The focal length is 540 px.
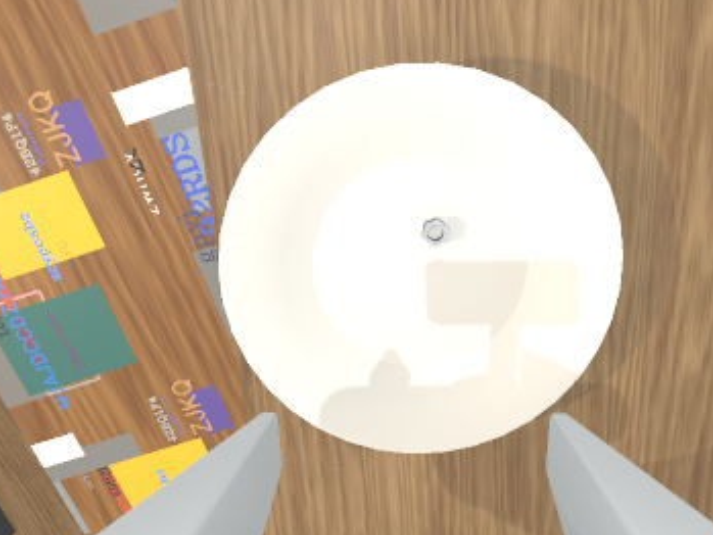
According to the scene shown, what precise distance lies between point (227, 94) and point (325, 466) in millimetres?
219

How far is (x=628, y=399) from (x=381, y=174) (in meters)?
0.199

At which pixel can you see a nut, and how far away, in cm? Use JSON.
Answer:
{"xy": [438, 239], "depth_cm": 28.0}

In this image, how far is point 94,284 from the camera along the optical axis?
0.310 m

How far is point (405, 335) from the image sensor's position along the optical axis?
30.1 cm

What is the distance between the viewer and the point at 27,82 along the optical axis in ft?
0.933

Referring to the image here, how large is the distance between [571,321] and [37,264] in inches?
11.38

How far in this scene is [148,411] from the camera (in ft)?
1.078

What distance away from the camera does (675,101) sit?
0.263 m

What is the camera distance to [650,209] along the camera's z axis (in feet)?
0.911

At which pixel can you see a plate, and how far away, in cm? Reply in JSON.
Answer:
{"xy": [403, 301], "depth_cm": 29.6}

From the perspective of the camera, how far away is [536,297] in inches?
11.31

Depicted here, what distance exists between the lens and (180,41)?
274mm

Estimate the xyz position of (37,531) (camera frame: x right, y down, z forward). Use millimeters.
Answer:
(-852, 715, 1526)

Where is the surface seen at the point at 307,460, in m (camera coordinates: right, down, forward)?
(-0.029, 0.118, 0.330)
